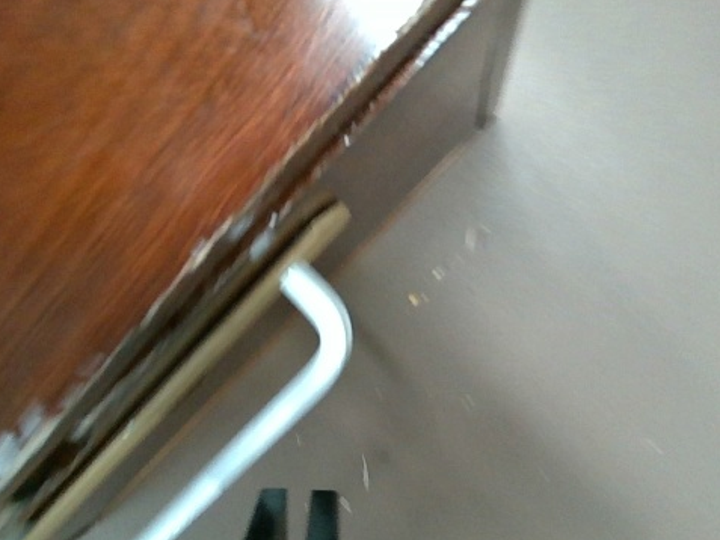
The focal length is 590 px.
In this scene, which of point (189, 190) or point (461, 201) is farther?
point (461, 201)

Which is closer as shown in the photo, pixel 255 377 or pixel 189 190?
pixel 189 190

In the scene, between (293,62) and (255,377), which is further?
(255,377)

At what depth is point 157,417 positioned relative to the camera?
0.158m

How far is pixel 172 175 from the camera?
111 mm

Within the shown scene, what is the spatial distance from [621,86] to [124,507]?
36.9 centimetres

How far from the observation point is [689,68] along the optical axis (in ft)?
0.943

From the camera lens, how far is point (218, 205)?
0.110 metres

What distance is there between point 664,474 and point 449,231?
0.546 feet

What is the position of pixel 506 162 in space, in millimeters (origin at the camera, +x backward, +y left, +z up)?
(-303, -73, 54)

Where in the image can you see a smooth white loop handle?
(298, 395)

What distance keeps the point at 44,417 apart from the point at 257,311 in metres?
0.058

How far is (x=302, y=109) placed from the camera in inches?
4.17

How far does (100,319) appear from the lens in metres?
0.115

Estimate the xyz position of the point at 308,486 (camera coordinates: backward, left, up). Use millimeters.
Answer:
(-332, 30, -126)

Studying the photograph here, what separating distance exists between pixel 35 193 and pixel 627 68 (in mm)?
273

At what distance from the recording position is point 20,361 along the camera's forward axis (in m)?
0.119

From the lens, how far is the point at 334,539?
0.131 metres
